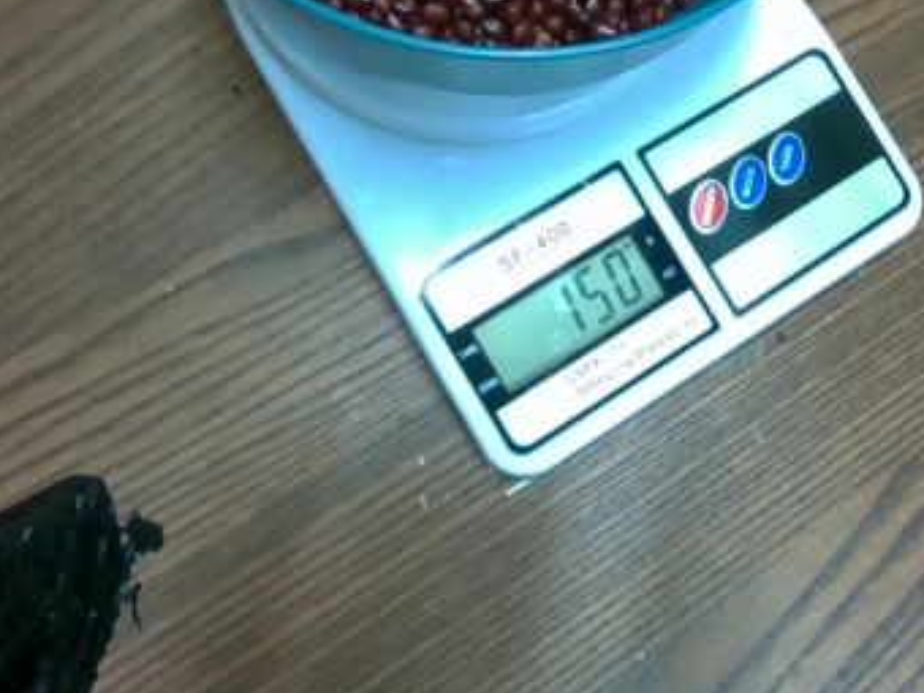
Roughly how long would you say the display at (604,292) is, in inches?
About 2.0 inches, I think.

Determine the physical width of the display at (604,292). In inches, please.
I'd put it at 0.8 inches.

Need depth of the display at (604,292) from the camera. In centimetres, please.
24.8 centimetres.

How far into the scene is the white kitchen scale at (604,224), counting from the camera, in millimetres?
It's roughly 250 millimetres from the lens.

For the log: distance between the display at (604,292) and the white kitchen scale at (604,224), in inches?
The distance is about 0.8 inches.

